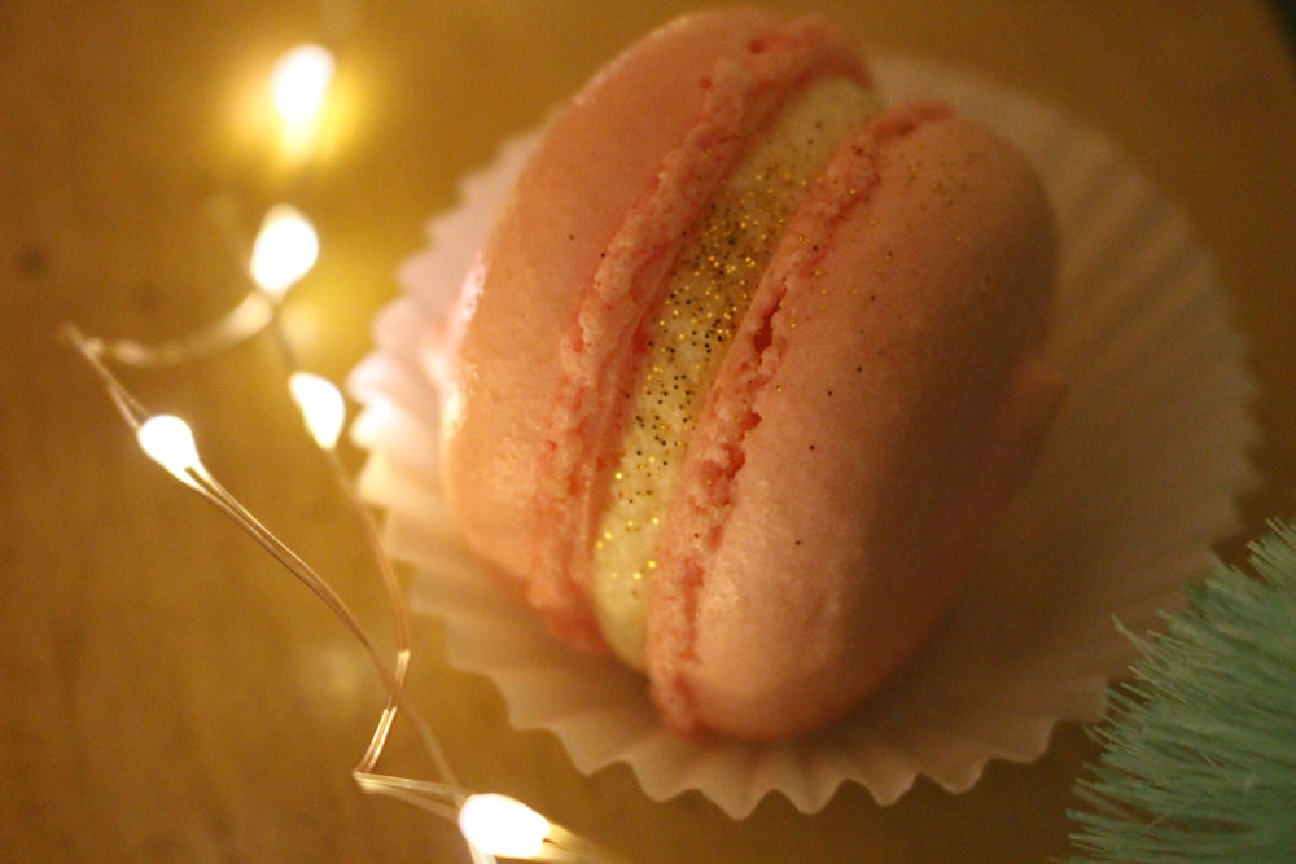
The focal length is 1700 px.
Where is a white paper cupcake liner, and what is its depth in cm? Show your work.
Position in the image: (1025, 580)
Opposite edges: (416, 606), (1246, 412)
Size in the image = √((1246 − 416)² + (606 − 412)²) = 852 px
True size ≈ 6.6 cm
Depth = focal length × true size ÷ size in the image = 1700 × 6.6 ÷ 852 = 13.2 cm
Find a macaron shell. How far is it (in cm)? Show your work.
Position in the image: (599, 280)
Opposite edges: (480, 549), (718, 16)
Size in the image = √((718 − 480)² + (549 − 16)²) = 584 px
True size ≈ 4.0 cm
Depth = focal length × true size ÷ size in the image = 1700 × 4.0 ÷ 584 = 11.6 cm
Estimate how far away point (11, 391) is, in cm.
14.2
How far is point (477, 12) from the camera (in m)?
0.171
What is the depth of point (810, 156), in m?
0.119
